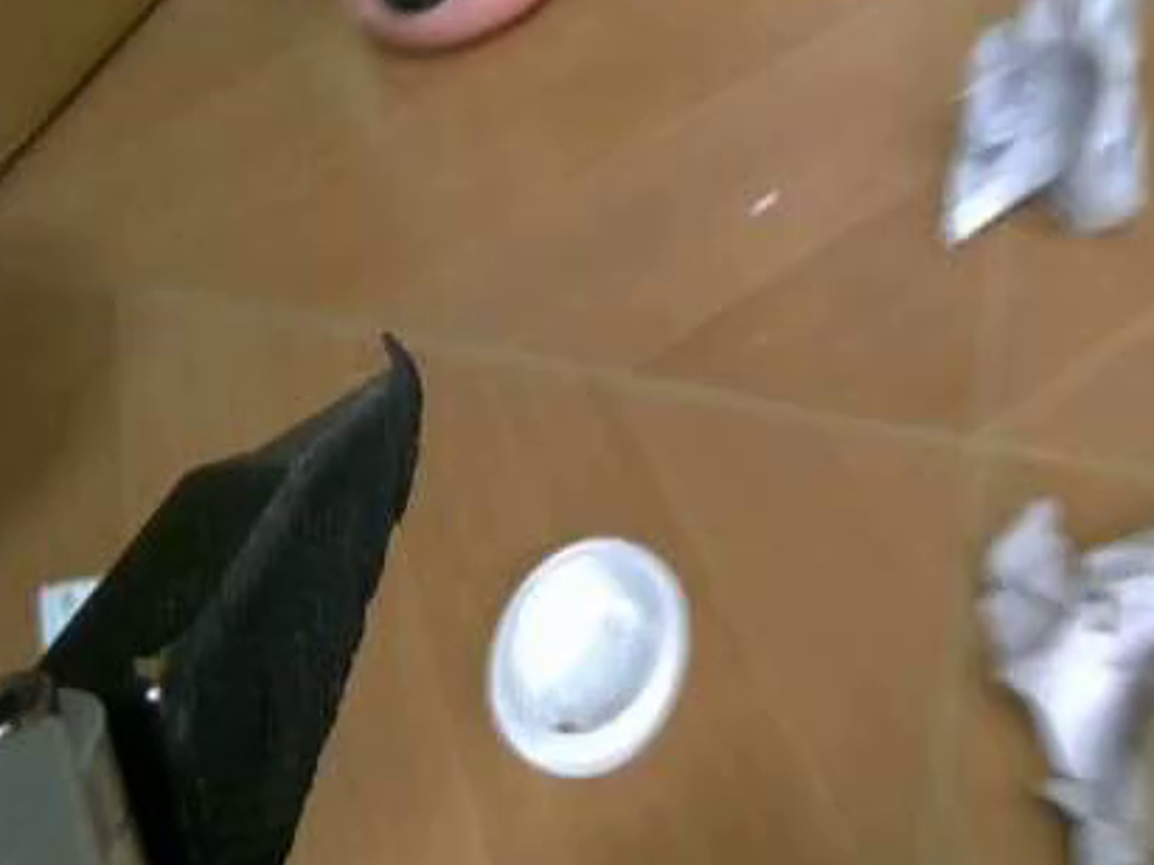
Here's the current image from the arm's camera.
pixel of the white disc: (x=585, y=655)
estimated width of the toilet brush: No toilet brush visible
